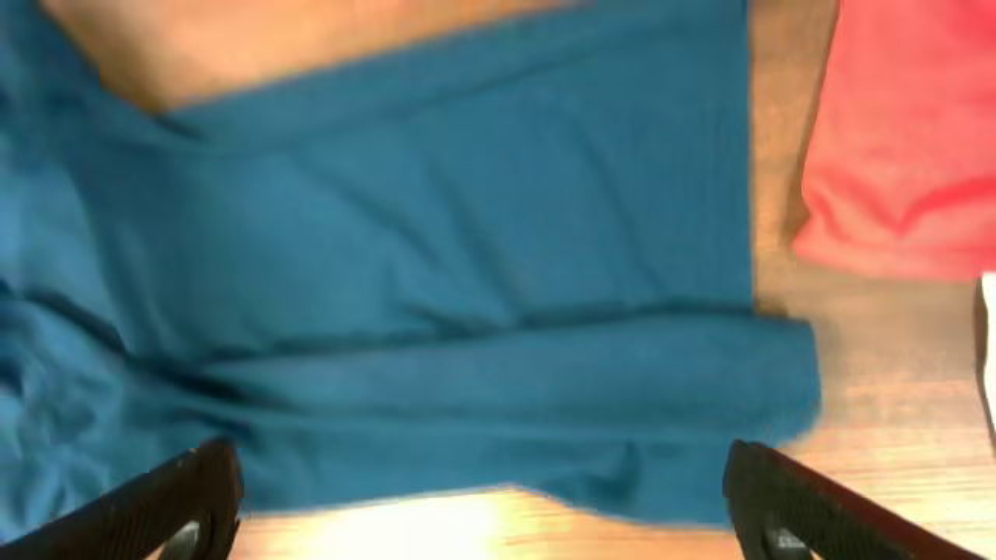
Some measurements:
- Estimate the left/right move needed to align the gripper with the red cloth located at (912, 140). [cm] Return JSON. Positive means right.
- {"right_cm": 21.3}
